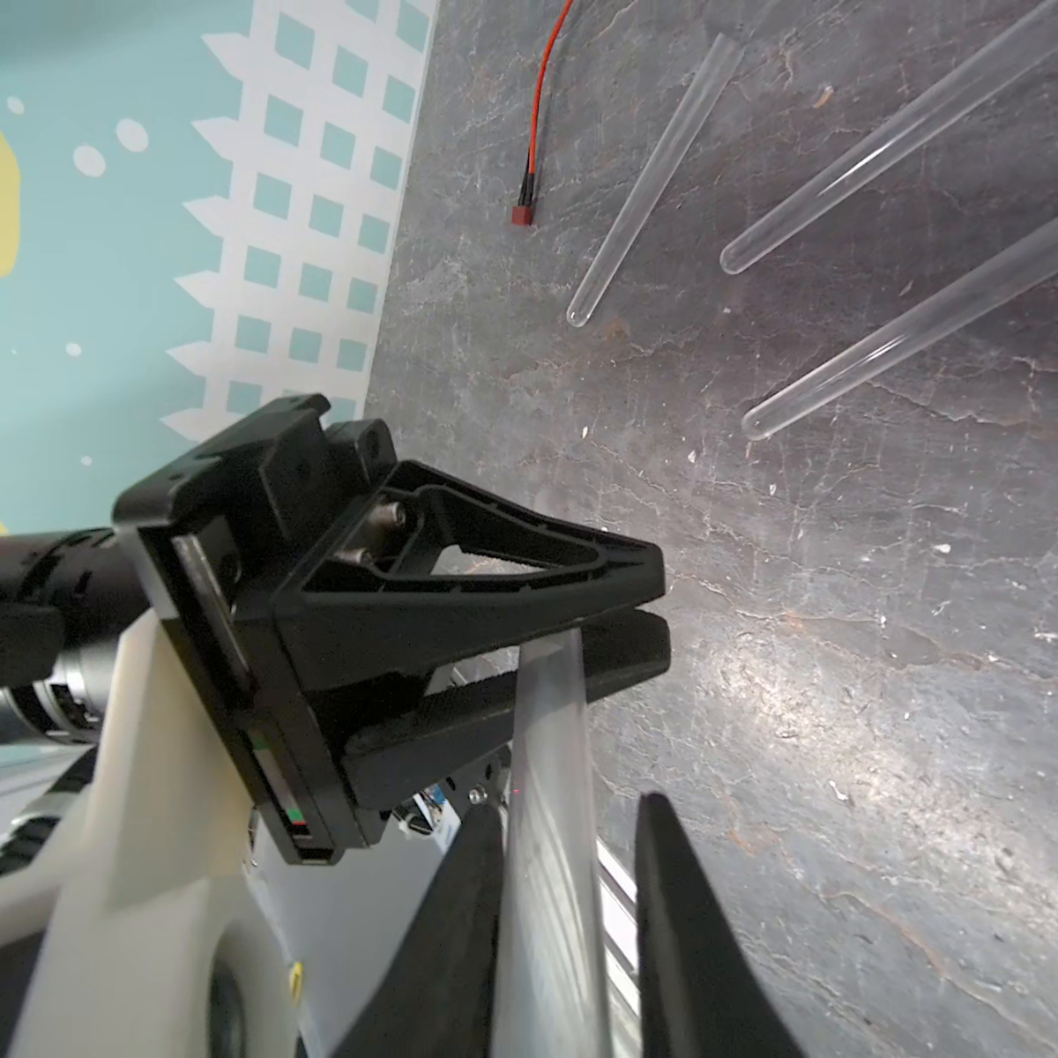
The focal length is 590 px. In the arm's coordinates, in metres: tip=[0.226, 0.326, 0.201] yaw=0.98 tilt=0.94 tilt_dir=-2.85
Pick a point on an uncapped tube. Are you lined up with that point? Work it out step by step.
Uncapped tube: at (652, 172)
Where the gripper would land if lowered vertically: (929, 688)
Error right in the picture ≈ -0.127 m
Error up in the picture ≈ 0.246 m
Picture right, in the arm's axes = (cos(yaw), sin(yaw)) = (cos(0.98), sin(0.98)) = (0.557, 0.830)
Picture up, in the arm's axes = (-sin(yaw), cos(yaw)) = (-0.830, 0.557)
Move = error right × picture right + error up × picture up = -0.127 × (0.557, 0.830) + 0.246 × (-0.830, 0.557) = (-0.275, 0.032) m
Goal = tip + move = (0.226, 0.326) + (-0.275, 0.032) = (-0.049, 0.358) m
Distance to move = √((-0.275)² + 0.032²) = 0.277 m
Lined up (within 0.02 m)? 0.277 ≥ 0.02, so no
